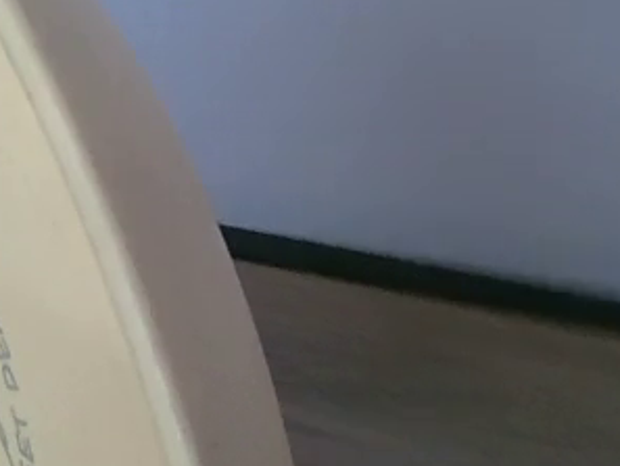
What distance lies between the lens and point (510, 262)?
1.624ft

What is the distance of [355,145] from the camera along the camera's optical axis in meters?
0.468

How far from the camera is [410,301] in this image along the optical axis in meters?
0.497

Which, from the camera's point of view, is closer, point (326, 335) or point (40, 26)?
point (40, 26)

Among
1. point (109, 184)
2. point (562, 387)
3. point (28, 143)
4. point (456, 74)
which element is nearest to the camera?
point (109, 184)

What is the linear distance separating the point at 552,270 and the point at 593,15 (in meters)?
0.174

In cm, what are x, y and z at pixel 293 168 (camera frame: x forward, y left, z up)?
(50.2, 1.1, 3.9)

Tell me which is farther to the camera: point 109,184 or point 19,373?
point 19,373

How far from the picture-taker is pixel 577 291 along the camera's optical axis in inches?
19.41

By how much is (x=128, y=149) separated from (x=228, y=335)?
18 mm

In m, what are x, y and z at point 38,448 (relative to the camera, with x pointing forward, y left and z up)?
(0.128, 0.044, -0.035)

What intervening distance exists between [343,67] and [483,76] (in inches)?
2.84

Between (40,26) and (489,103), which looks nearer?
(40,26)

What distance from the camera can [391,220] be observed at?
0.506 m

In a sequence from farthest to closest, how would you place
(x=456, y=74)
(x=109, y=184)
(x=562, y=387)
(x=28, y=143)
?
(x=562, y=387)
(x=456, y=74)
(x=28, y=143)
(x=109, y=184)

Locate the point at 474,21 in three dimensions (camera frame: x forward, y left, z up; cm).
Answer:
(38.3, -7.5, 9.7)

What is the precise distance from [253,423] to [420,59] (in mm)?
361

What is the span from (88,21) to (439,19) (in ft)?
1.094

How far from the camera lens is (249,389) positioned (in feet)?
0.225

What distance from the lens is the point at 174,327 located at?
0.061m

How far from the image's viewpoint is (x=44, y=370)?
0.401 ft

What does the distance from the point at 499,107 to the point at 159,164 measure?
14.36 inches

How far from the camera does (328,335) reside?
0.487 m
